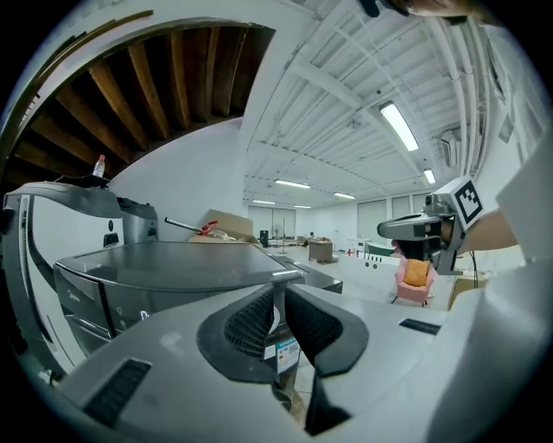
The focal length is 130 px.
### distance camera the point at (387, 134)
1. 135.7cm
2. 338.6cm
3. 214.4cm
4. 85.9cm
1. 135.7cm

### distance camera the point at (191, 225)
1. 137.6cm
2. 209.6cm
1. 137.6cm

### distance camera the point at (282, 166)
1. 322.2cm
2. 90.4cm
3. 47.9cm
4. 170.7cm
1. 322.2cm

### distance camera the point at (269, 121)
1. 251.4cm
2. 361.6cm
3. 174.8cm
3. 174.8cm

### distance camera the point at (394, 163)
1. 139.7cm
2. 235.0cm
2. 235.0cm

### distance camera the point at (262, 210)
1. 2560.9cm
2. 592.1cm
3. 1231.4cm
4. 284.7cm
2. 592.1cm

